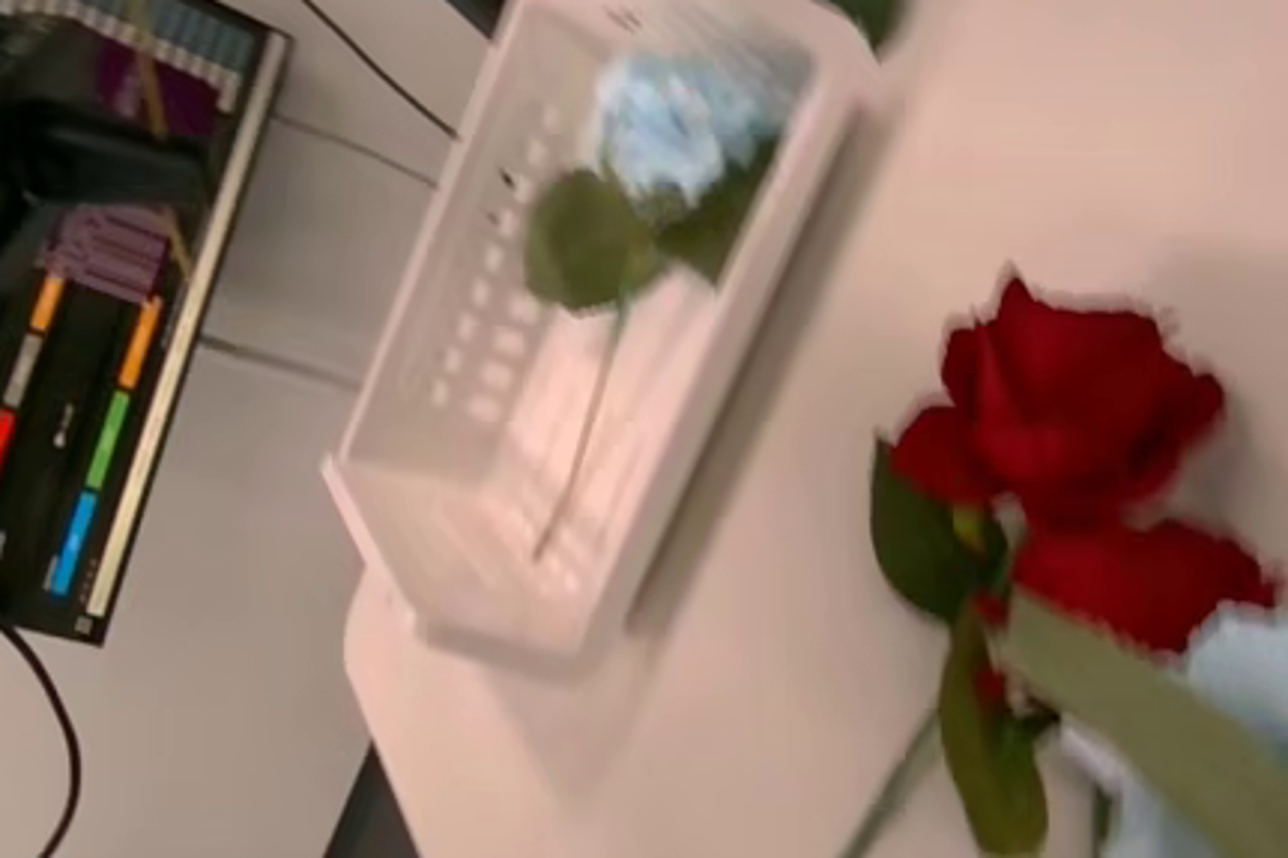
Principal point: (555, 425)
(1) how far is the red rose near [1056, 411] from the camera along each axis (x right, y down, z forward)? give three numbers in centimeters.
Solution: (14.9, -0.4, 35.0)
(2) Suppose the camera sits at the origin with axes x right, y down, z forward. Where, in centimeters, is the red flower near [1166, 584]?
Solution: (16.6, 4.3, 31.7)
